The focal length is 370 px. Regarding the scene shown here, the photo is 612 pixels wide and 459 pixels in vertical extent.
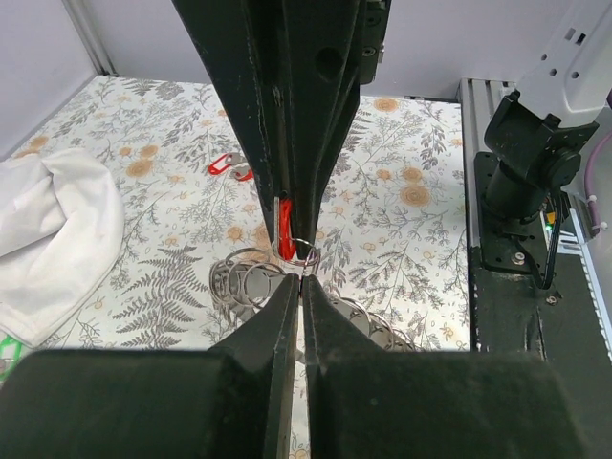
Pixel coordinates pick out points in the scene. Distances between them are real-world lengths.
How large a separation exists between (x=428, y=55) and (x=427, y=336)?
0.509 meters

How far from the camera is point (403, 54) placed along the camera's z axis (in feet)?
2.152

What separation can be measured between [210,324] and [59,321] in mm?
165

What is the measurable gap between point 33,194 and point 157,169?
15.9 cm

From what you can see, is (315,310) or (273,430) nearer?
(273,430)

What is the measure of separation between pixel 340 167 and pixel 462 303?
250 millimetres

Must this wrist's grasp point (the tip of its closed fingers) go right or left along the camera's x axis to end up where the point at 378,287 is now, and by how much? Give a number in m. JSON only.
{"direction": "right", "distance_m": 0.081}

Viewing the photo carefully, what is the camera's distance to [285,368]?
73 mm

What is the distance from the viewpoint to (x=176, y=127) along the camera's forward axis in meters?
0.619

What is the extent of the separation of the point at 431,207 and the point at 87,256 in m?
0.429

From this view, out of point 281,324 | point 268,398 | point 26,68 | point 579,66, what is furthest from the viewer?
point 26,68

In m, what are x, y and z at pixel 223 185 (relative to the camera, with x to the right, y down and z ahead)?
(-0.120, -0.070, 0.526)

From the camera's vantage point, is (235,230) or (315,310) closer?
(315,310)

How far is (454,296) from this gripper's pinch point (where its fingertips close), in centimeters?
30.0

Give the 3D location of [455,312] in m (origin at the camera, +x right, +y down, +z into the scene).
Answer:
(0.154, 0.081, 0.387)

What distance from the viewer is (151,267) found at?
442 millimetres

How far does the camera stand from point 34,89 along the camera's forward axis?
2.159 ft

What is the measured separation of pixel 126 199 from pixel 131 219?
0.139 ft

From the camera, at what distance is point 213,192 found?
517 mm

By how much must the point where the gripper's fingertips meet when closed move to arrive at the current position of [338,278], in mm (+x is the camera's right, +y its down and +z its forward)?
(38, 31, 270)

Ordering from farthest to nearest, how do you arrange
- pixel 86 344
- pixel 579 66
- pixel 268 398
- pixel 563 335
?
pixel 86 344, pixel 563 335, pixel 579 66, pixel 268 398

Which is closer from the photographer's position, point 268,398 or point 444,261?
point 268,398

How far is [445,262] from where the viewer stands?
426mm

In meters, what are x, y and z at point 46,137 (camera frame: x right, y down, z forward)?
(-0.443, -0.164, 0.621)

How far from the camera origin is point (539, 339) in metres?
0.361

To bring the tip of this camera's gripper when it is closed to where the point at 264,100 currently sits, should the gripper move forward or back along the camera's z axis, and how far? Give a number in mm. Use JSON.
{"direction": "back", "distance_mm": 34}

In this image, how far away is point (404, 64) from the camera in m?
0.669
